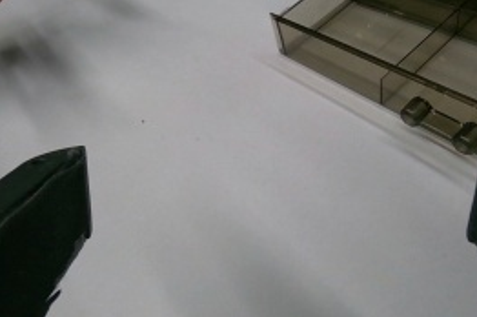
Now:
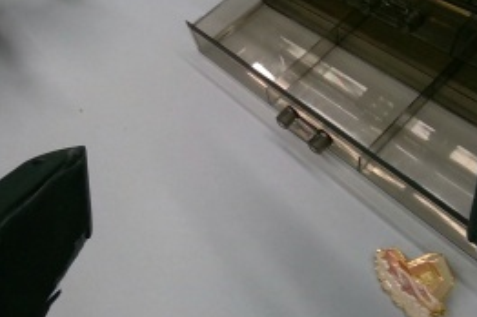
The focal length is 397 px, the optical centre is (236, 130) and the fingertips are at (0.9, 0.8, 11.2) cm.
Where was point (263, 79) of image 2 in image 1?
[381, 62]
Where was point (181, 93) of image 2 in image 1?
[264, 97]
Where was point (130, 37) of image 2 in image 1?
[198, 45]
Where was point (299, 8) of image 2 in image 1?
out of view
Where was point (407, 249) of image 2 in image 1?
out of view
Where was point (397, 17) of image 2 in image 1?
out of view
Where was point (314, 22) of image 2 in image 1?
[419, 15]
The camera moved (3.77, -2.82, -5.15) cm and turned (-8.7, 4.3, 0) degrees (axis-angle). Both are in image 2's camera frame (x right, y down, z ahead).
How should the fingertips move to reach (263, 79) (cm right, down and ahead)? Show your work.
Same point in image 1: (381, 62)
Lens distortion: small
Without the rotation = (381, 62) rotated by (8.7, -4.3, 0) degrees = (353, 0)
Parallax in x = 353 - 263 = 90 px
Pixels from centre = 353 - 236 = 117 px
Depth = (focal length · move right - pixels from centre · move ahead) / parallax = (397 · 3.77 - 117 · (-5.15)) / 90 = (1496.69 - (-602.55)) / 90 = 2099.24 / 90 = 23.3 cm
Right of the camera = (x - centre x) · depth / focal length = (263 - 236) · 23.3 / 397 = 1.6 cm
Down from the camera = (y - centre y) · depth / focal length = (79 - 130) · 23.3 / 397 = -3.0 cm
Offset = (right, down, depth) - fingertips = (1.6, -3.0, 23.3) - (0.9, 0.8, 11.2) = (0.7, -3.8, 12.1) cm
Between the fingers? no
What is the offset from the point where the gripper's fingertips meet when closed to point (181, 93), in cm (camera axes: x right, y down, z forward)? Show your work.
Same point in image 1: (264, 97)
Lens distortion: small
Without the rotation = (264, 97) rotated by (8.7, -4.3, 0) degrees = (234, 35)
Parallax in y = 35 - 93 = -58 px
Pixels from centre = 35 - 130 = -95 px
Depth = (focal length · move down - pixels from centre · move ahead) / parallax = (397 · (-2.82) - (-95) · (-5.15)) / (-58) = (-1119.54 - 489.25) / (-58) = -1608.79 / (-58) = 27.7 cm
Right of the camera = (x - centre x) · depth / focal length = (181 - 236) · 27.7 / 397 = -3.8 cm
Down from the camera = (y - centre y) · depth / focal length = (93 - 130) · 27.7 / 397 = -2.6 cm
Offset = (right, down, depth) - fingertips = (-3.8, -2.6, 27.7) - (0.9, 0.8, 11.2) = (-4.7, -3.4, 16.5) cm
Between the fingers? no
